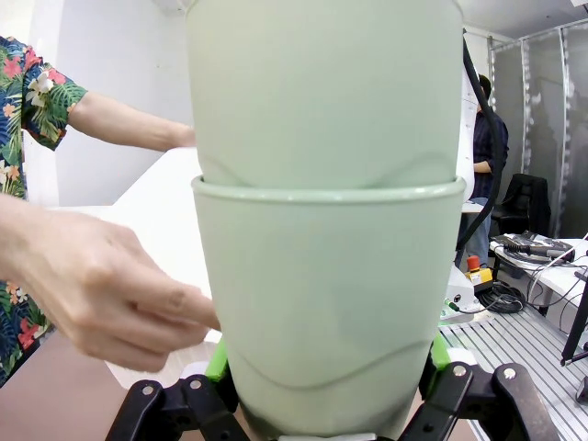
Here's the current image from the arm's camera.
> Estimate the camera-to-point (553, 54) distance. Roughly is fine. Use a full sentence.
Seen from the camera, point (553, 54) lies at a depth of 2.3 m.
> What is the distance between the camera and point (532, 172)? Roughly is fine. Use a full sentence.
Point (532, 172) appears at a camera distance of 2.8 m.
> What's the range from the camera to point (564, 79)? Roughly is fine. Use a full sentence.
The camera is separated from point (564, 79) by 2.2 m.
